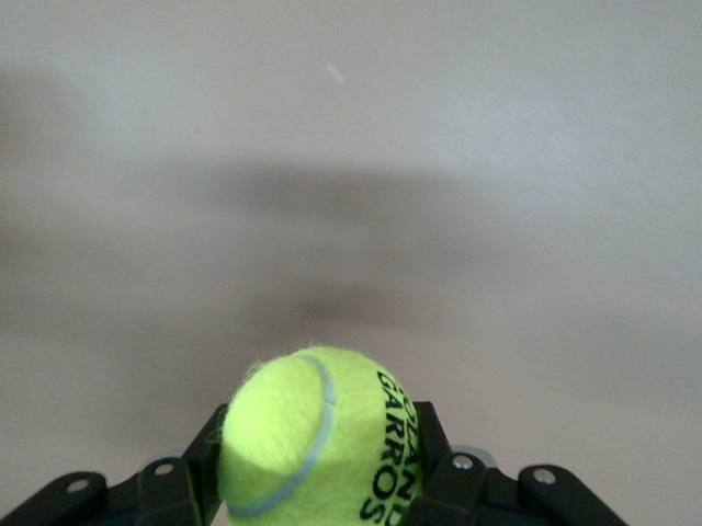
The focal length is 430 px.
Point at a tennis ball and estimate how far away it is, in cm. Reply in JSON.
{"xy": [320, 449], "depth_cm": 11.4}
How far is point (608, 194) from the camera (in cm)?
26.6
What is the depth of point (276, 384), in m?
0.126
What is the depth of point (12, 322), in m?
0.377
